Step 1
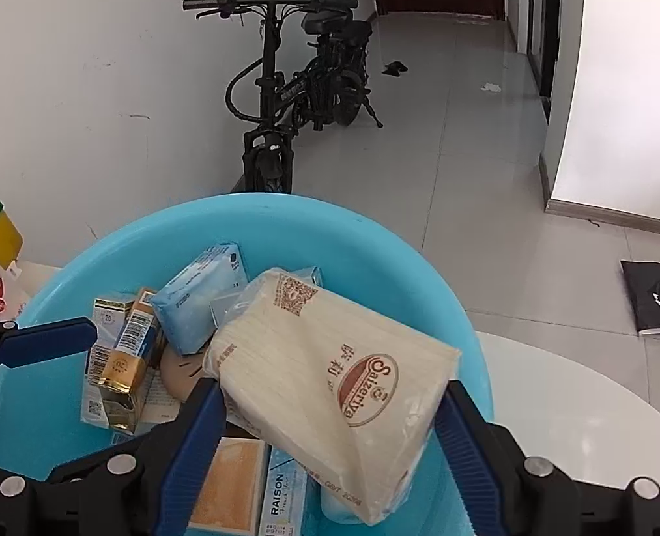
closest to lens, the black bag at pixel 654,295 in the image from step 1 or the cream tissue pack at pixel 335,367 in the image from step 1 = cream tissue pack
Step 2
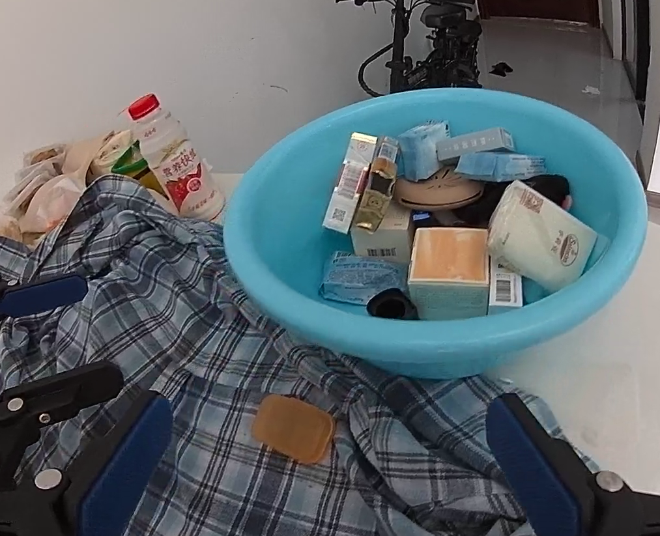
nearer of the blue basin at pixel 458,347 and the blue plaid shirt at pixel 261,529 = blue basin
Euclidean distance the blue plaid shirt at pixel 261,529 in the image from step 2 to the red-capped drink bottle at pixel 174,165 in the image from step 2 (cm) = 42.0
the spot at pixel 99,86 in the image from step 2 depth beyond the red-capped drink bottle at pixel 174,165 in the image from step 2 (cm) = 27.9
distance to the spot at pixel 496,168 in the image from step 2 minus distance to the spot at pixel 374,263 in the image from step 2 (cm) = -5.3
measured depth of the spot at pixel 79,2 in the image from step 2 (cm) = 62.8
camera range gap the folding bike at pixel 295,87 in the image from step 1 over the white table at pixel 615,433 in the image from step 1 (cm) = 107.2
